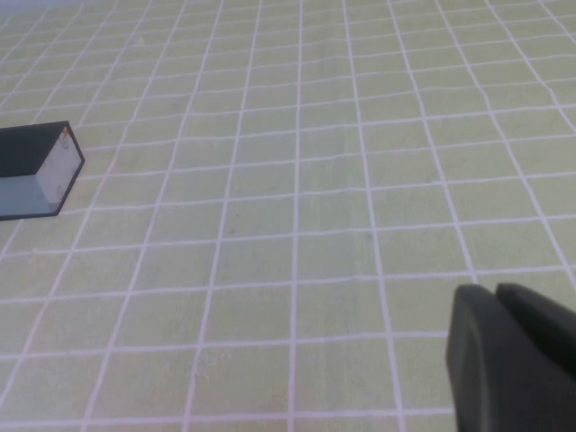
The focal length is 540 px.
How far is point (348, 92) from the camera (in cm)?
47.3
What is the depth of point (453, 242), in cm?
31.9
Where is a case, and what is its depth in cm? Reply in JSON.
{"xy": [35, 171], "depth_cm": 37.6}
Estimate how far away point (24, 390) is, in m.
0.284
